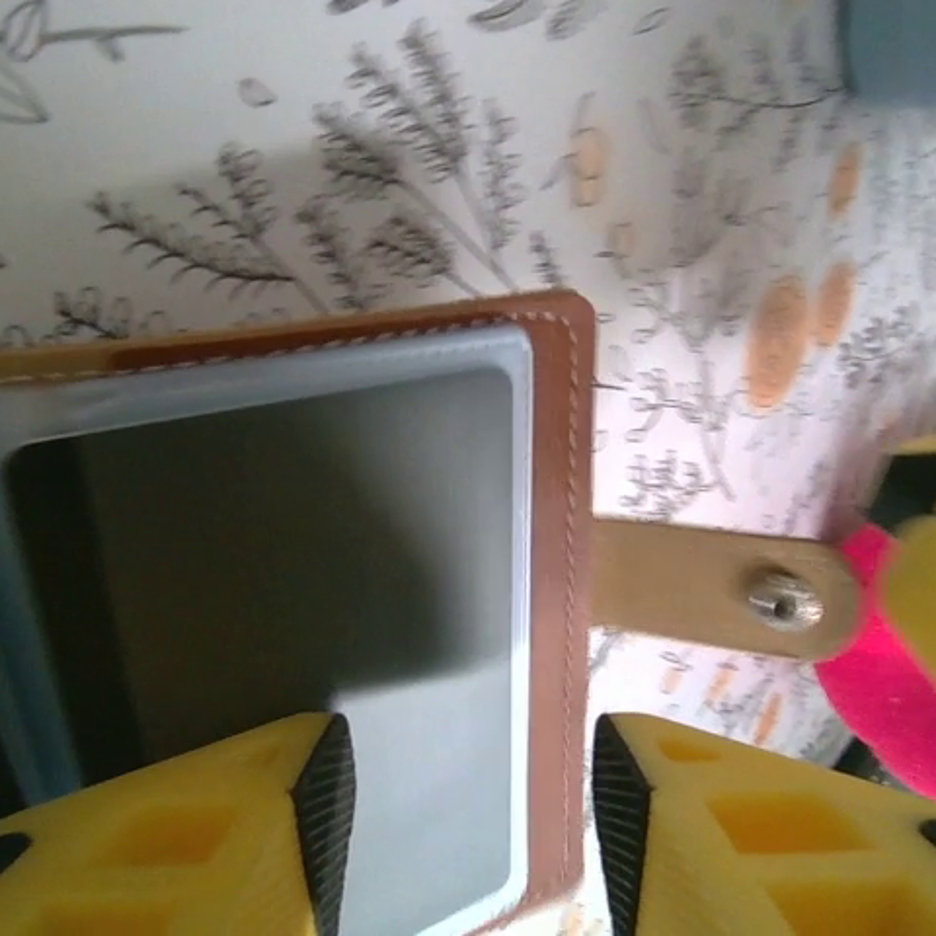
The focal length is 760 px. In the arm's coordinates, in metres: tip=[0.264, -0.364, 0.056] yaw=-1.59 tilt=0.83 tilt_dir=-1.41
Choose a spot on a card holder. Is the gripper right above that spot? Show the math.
Card holder: at (277, 546)
Spot straight below the gripper: (427, 719)
Offset right in the picture ≈ -0.017 m
Offset up in the picture ≈ 0.029 m
Picture right, in the arm's axes = (cos(yaw), sin(yaw)) = (cos(-1.59), sin(-1.59)) = (-0.019, -1.000)
Picture up, in the arm's axes = (-sin(yaw), cos(yaw)) = (1.000, -0.019)
Move = offset right * picture right + offset up * picture up = -0.017 * (-0.019, -1.000) + 0.029 * (1.000, -0.019) = (0.029, 0.016) m
New position = tip + move = (0.264, -0.364) + (0.029, 0.016) = (0.293, -0.348) m
Distance to move = sqrt(0.029^2 + 0.016^2) = 0.033 m
Lined up (within 0.02 m)? 0.033 >= 0.02, so no
